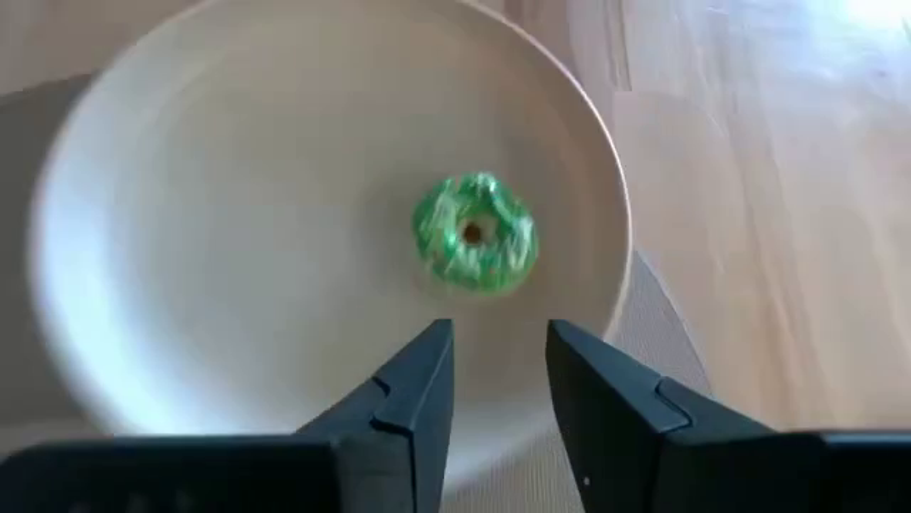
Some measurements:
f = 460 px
Question: What is the depth value of the green mini donut?
Answer: roughly 16.2 cm

Question: In the end effector's frame, what is the left/right and up/down move toward the bare pale plate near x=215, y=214?
Answer: left: 9.8 cm, then up: 1.4 cm

Question: Estimate the sideways and vertical offset of the green mini donut from the gripper's line of sight.
Answer: left: 0.7 cm, then up: 0.8 cm

